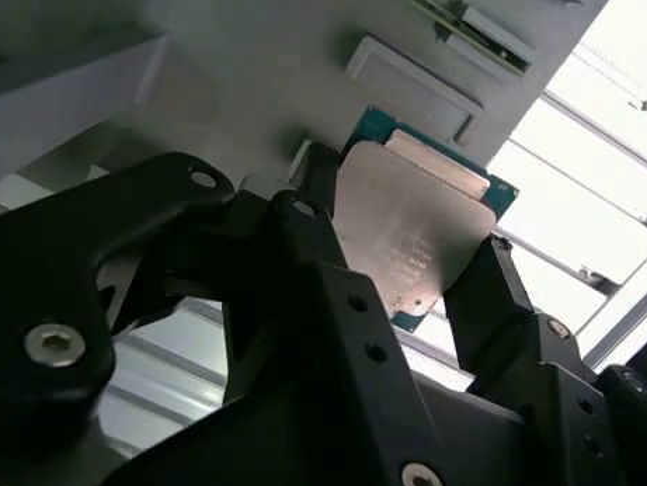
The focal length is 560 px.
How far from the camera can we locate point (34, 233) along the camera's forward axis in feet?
0.255

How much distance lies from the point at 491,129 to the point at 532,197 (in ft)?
0.138

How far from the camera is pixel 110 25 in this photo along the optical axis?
0.747 feet

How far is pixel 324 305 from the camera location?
0.081 meters

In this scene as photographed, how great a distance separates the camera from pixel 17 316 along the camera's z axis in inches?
2.57

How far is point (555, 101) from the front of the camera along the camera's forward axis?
0.755 feet

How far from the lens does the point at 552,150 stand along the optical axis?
9.44 inches

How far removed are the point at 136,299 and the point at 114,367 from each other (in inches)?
1.41

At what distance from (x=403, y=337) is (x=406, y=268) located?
153mm

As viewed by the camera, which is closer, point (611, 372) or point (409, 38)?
point (611, 372)

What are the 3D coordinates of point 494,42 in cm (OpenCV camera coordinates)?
(6.2, -7.3, 19.7)

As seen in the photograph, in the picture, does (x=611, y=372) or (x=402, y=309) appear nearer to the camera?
(x=611, y=372)

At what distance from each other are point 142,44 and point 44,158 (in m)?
0.082

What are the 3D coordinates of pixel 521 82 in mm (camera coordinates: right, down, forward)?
(81, -65, 220)

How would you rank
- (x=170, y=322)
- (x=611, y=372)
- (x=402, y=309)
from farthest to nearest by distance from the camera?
(x=170, y=322) > (x=402, y=309) > (x=611, y=372)

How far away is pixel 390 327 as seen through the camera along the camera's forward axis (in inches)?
3.29

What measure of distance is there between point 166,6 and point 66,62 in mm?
69

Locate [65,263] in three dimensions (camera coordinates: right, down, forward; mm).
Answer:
(-34, 3, 75)

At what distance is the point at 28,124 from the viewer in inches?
5.90

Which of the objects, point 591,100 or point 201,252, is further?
point 591,100

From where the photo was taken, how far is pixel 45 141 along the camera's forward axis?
6.43 inches

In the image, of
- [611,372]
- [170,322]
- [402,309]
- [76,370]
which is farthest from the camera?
[170,322]

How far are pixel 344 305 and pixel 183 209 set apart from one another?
3.5 cm
